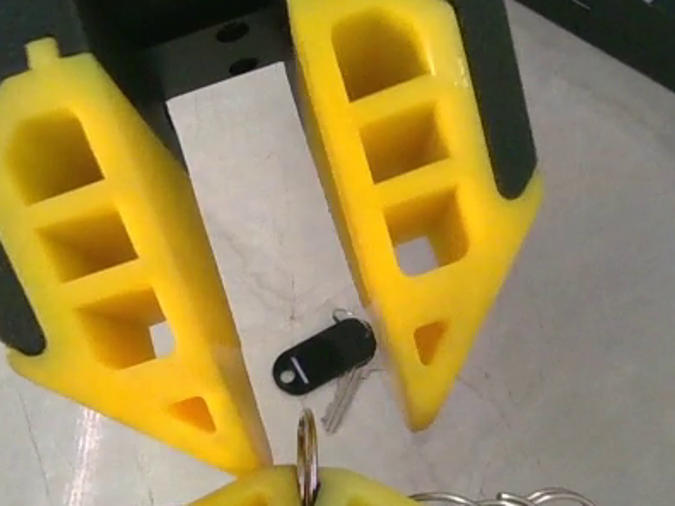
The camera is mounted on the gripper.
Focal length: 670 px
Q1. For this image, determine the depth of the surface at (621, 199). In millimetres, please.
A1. The depth is 342 millimetres.

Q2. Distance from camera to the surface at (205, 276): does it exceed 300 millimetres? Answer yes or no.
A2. No

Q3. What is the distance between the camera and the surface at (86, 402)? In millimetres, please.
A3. 88 millimetres or so.

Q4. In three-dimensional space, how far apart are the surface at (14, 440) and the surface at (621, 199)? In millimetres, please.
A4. My estimate is 306 millimetres.

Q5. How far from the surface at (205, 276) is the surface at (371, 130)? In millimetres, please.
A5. Roughly 38 millimetres in a straight line.

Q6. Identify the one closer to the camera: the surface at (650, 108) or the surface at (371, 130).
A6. The surface at (371, 130), by the look of it.

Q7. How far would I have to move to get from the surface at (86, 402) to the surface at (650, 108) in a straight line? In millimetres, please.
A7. Somewhere around 366 millimetres.

